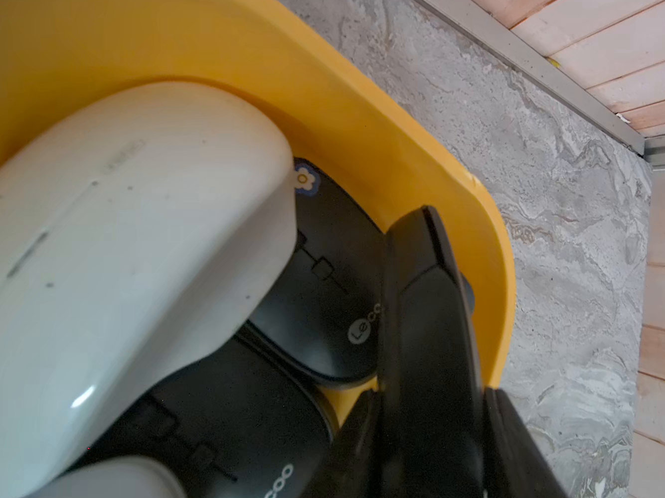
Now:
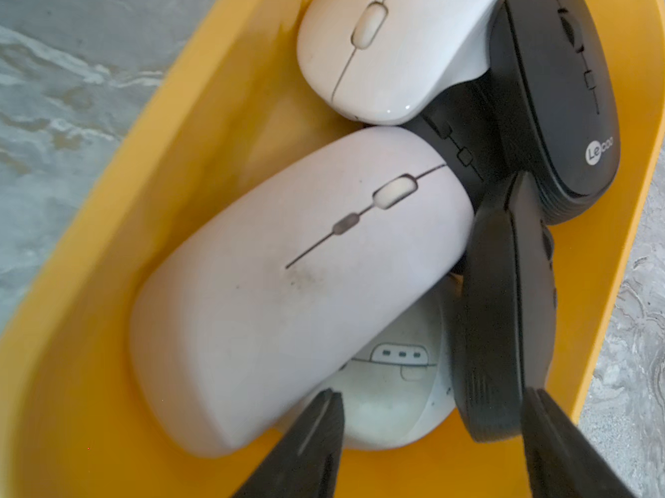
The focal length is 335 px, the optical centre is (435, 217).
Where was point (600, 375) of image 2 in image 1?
out of view
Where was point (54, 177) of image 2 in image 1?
out of view
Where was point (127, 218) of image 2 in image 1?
out of view
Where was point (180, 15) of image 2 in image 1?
out of view
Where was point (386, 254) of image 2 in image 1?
out of view
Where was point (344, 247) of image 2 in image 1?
out of view
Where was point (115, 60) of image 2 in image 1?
out of view
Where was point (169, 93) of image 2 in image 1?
out of view
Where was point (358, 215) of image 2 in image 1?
out of view
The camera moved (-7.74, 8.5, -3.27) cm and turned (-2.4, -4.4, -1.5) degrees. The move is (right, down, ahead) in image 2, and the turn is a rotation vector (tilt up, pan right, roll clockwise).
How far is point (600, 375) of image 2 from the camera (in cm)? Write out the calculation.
Match in image 1: out of view, so can't triangulate
Depth ≈ 27.3 cm
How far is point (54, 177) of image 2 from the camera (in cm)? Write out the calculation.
Match in image 1: out of view, so can't triangulate
Depth ≈ 9.8 cm
